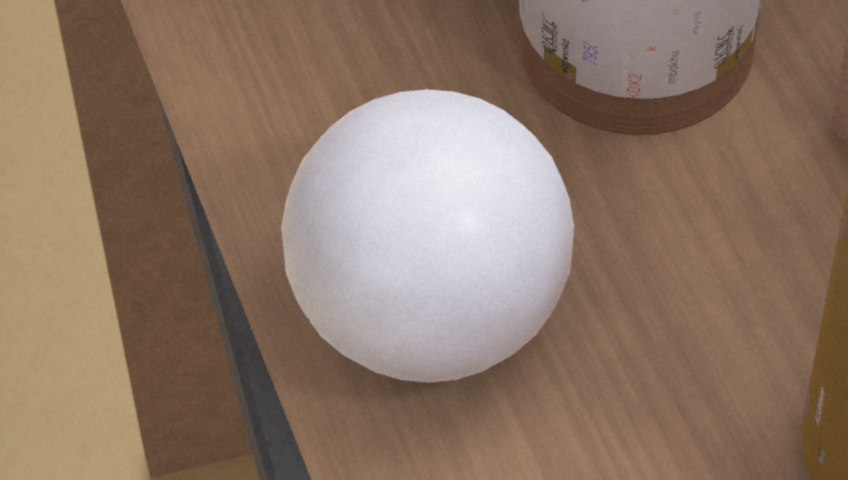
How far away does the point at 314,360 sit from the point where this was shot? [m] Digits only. 0.630
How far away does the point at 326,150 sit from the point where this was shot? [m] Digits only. 0.594
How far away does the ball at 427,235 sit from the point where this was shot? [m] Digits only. 0.576
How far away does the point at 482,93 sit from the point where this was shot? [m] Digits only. 0.676
